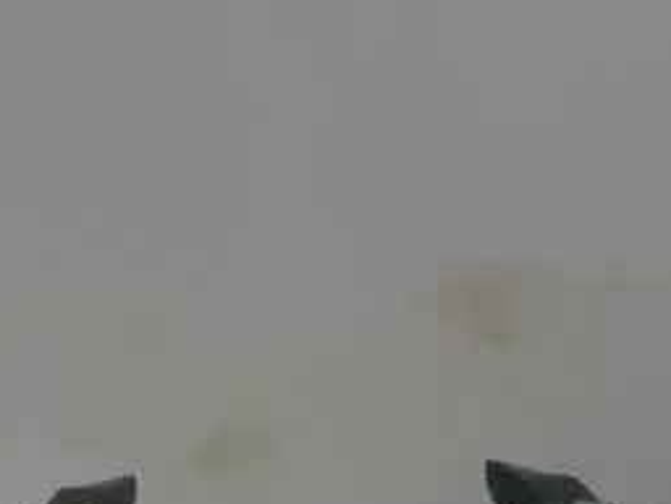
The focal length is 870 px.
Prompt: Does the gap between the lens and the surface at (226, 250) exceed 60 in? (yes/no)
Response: No

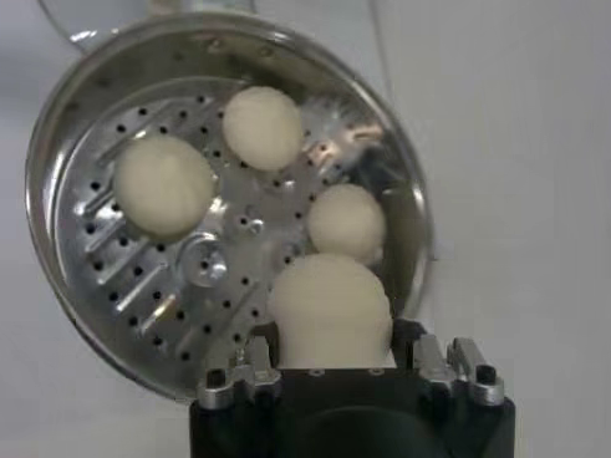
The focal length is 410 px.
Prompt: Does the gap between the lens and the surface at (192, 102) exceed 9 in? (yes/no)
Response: Yes

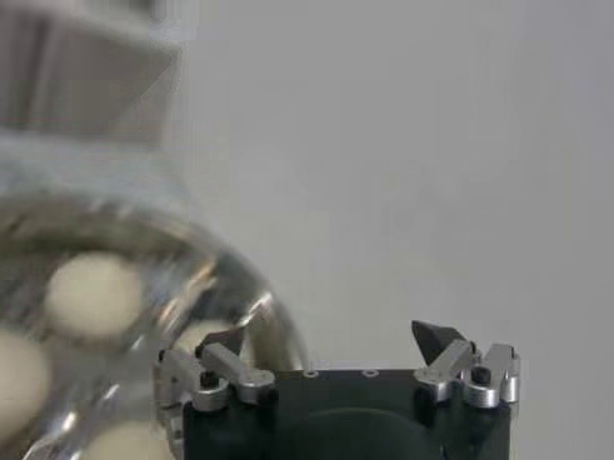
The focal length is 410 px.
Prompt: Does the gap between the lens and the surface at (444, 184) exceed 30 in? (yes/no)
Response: No

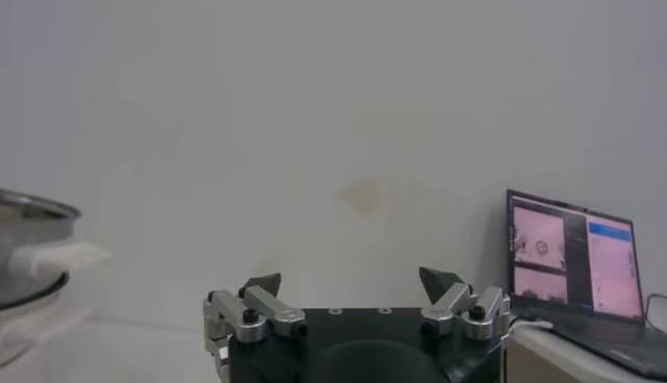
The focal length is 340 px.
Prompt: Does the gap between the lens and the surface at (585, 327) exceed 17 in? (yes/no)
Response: Yes

